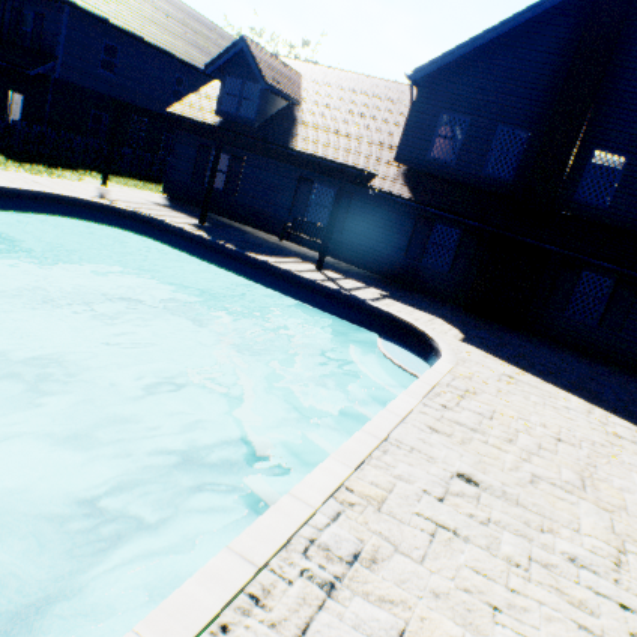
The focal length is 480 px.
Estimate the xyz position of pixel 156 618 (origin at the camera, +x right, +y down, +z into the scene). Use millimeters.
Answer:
(-910, 1721, 2930)

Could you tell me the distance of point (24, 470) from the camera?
24.5 feet

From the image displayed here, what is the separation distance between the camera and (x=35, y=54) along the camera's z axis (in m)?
23.9

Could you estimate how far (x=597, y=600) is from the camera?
4.01 meters

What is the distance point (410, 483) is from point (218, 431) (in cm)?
512

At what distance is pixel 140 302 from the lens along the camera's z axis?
15.5m

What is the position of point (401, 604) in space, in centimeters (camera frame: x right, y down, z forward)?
(62, 205, 348)

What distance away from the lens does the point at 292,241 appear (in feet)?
62.7

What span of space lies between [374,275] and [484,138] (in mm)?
5939

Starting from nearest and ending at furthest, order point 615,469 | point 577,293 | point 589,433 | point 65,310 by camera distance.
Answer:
point 615,469 < point 589,433 < point 65,310 < point 577,293

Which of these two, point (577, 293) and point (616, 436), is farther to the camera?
point (577, 293)

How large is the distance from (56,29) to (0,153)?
8.22m

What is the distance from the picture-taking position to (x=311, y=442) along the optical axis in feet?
29.3

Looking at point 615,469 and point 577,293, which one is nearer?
point 615,469

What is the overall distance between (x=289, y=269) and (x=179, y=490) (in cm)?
726

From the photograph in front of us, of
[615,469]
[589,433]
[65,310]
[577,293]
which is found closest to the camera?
[615,469]

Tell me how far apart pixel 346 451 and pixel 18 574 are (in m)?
4.02

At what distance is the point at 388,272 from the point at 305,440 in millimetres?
9536

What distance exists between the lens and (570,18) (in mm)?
13718

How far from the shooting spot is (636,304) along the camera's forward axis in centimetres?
1384

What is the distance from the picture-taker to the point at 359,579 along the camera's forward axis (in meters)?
3.61

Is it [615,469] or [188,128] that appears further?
[188,128]

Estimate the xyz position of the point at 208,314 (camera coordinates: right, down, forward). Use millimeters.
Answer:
(-3280, -137, 15045)
